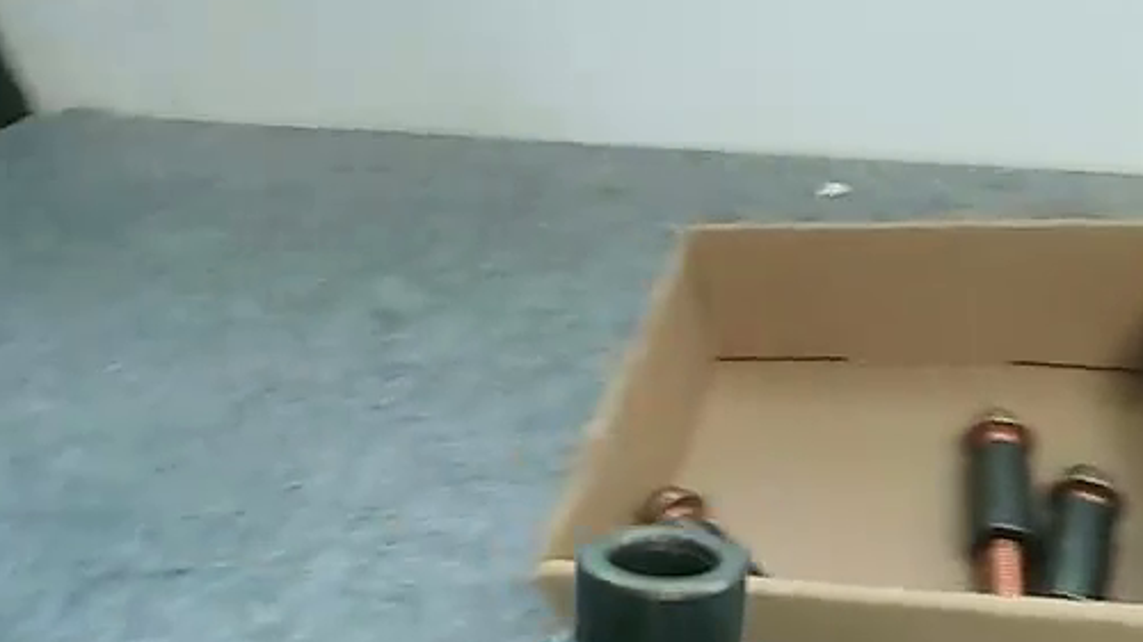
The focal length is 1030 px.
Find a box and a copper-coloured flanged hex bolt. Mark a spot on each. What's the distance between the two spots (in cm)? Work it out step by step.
Box: at (803, 380), depth ≈ 34.8 cm
Copper-coloured flanged hex bolt: at (1000, 492), depth ≈ 27.4 cm
Difference across the image ≈ 5.8 cm
Depth difference = 34.8 - 27.4 = 7.4 cm
Total distance = √(difference across the image² + depth difference²) = √(5.8² + 7.4²) = 9.4 cm
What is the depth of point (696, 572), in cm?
11.3
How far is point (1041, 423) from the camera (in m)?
0.32
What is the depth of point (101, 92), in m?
0.64
